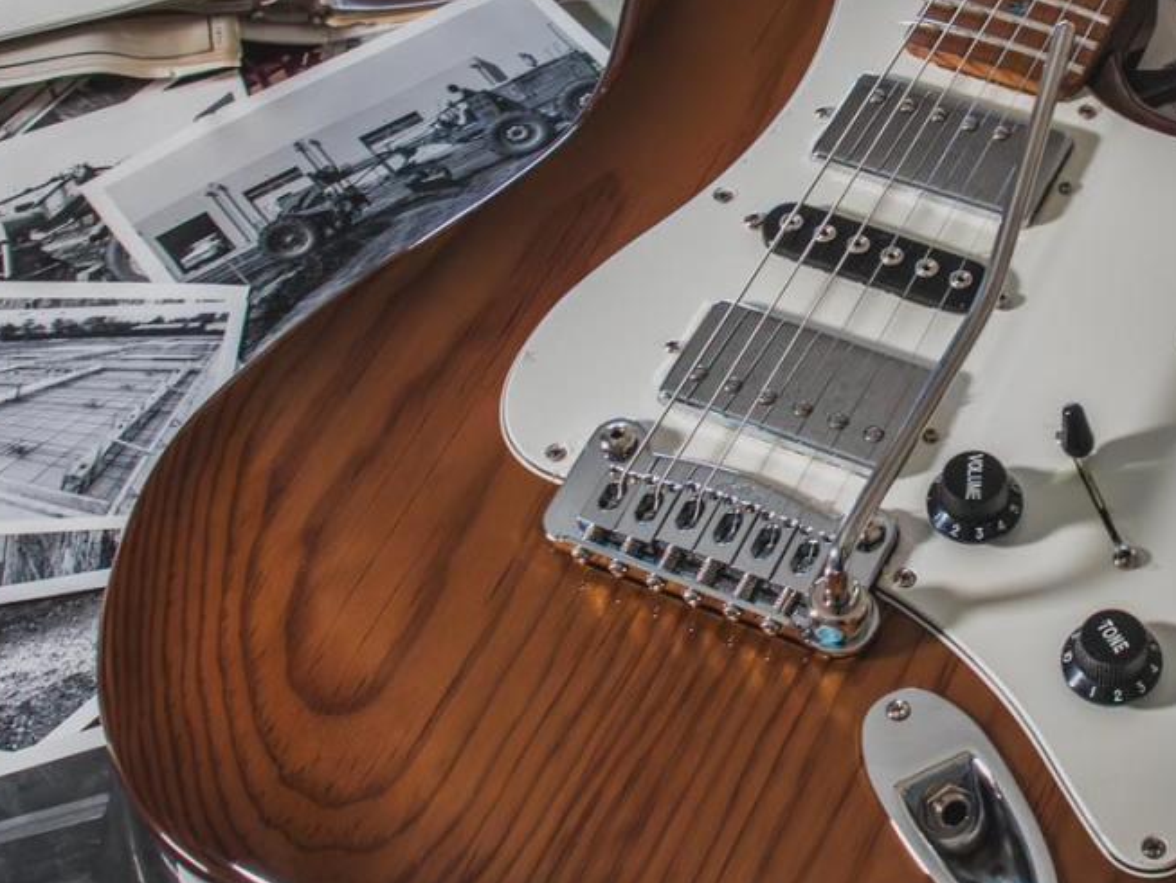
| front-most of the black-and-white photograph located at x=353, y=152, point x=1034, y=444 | Point x=1034, y=444. |
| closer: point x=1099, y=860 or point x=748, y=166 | Point x=1099, y=860. |
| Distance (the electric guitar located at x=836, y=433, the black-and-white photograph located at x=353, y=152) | 242 mm. |
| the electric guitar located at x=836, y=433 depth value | 745 mm. |
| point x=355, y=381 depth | 767 mm. |
